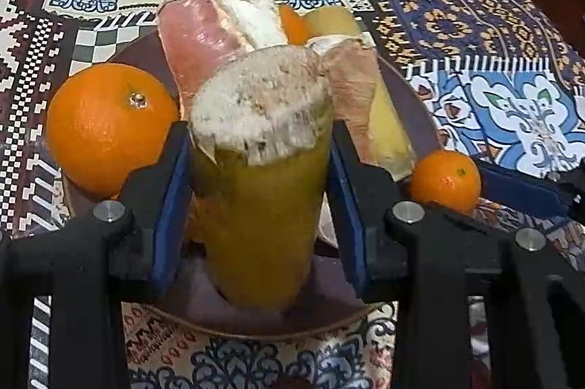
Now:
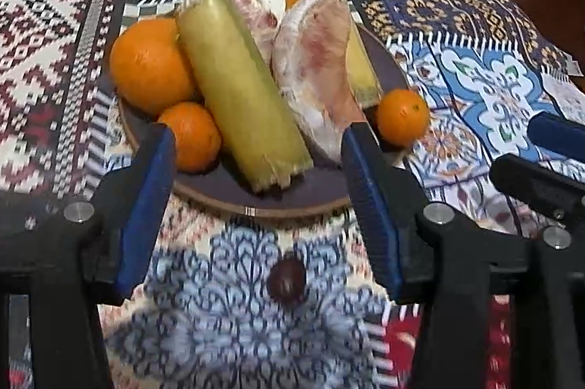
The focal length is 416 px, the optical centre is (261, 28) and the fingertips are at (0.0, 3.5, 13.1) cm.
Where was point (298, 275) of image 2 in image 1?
out of view
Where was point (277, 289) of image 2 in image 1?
out of view
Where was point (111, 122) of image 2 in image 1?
[55, 203]
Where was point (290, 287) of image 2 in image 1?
out of view
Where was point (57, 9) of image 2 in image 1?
out of view
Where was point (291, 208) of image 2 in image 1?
[296, 330]
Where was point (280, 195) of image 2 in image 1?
[279, 307]
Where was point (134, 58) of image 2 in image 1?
[78, 123]
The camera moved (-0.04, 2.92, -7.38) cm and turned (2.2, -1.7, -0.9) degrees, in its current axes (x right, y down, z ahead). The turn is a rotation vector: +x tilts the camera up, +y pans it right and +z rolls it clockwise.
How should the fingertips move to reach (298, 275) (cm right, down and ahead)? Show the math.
Same point in image 1: out of view, so can't triangulate
Depth: about 18.1 cm
Right of the camera: about 1.9 cm
Down from the camera: about 12.4 cm
Offset = (right, down, depth) - fingertips = (1.9, 12.4, 18.1) - (0.0, 3.5, 13.1) = (1.9, 8.9, 5.0) cm
Between the fingers? no
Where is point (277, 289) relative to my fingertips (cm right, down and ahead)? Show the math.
Same point in image 1: out of view, so can't triangulate
Depth: about 17.5 cm
Right of the camera: about 0.8 cm
Down from the camera: about 12.9 cm
Offset = (right, down, depth) - fingertips = (0.8, 12.9, 17.5) - (0.0, 3.5, 13.1) = (0.8, 9.4, 4.4) cm
Between the fingers? no
